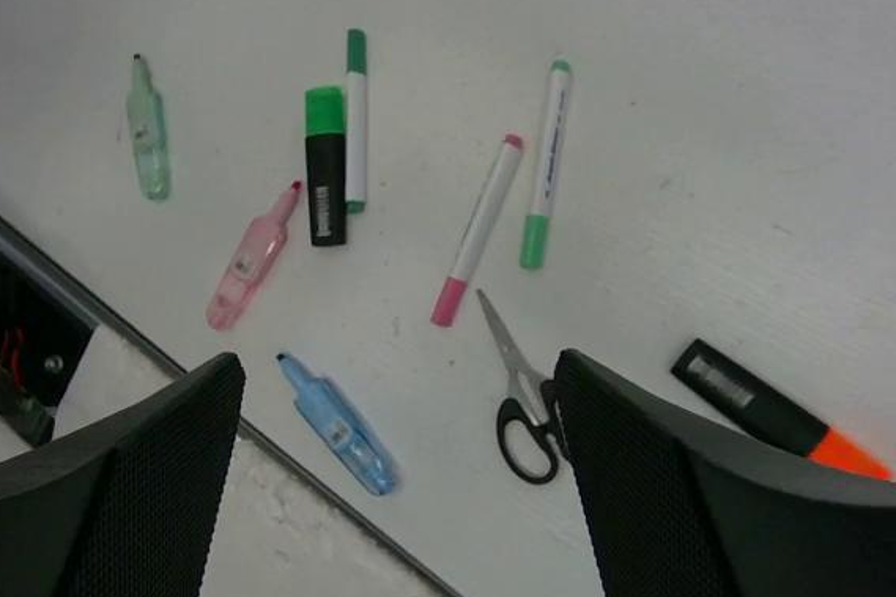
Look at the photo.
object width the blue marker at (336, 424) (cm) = 3
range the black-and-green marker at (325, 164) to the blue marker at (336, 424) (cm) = 17
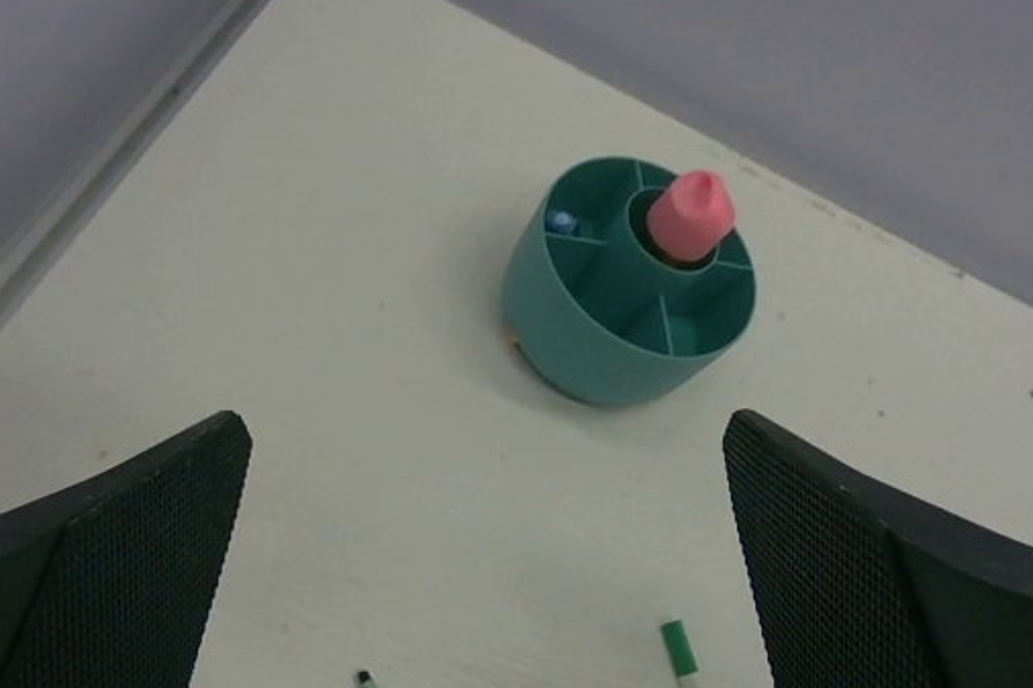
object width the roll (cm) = 5
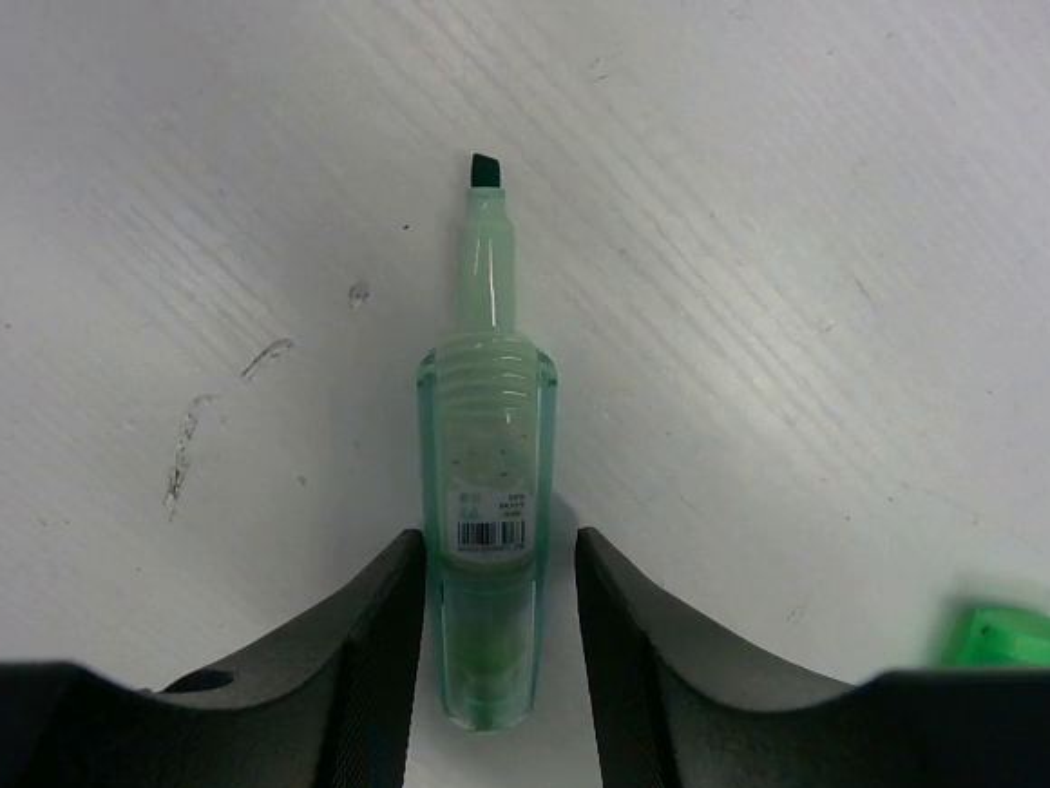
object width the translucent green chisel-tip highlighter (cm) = 3
